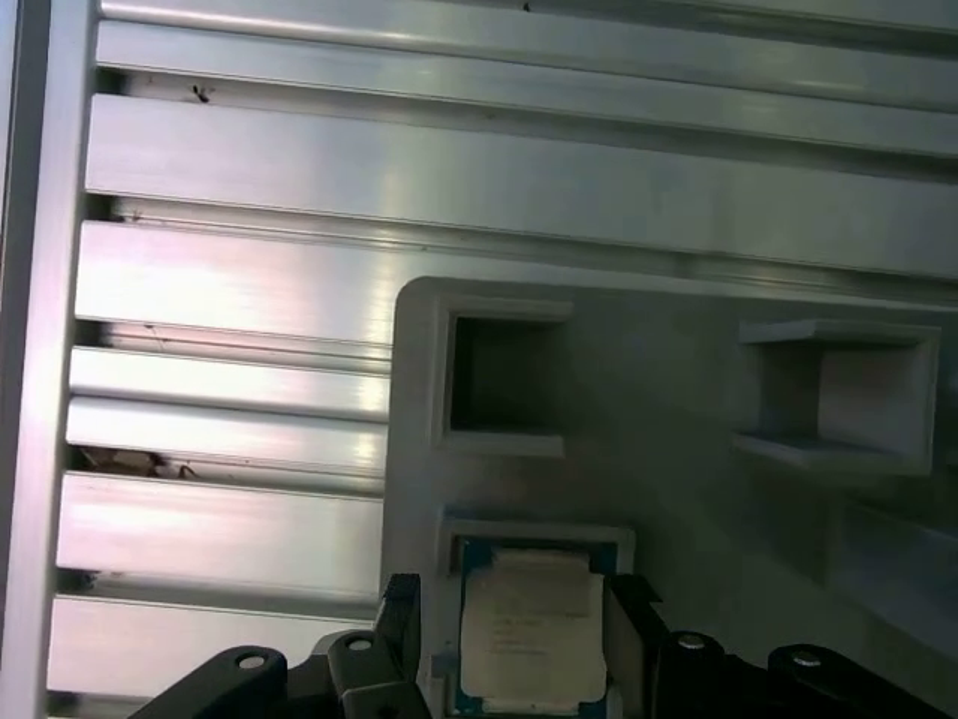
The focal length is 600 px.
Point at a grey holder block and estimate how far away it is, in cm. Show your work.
Position in the image: (846, 388)
Opposite edges: (759, 391), (934, 401)
Apparent size = sqrt((934 - 759)^2 + (401 - 391)^2) = 175 px
Real size: about 4.6 cm
Depth = focal length * real size / apparent size = 600 * 4.6 / 175 = 15.8 cm
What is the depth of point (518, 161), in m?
0.19
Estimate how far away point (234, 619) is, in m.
0.19
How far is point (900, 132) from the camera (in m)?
0.19
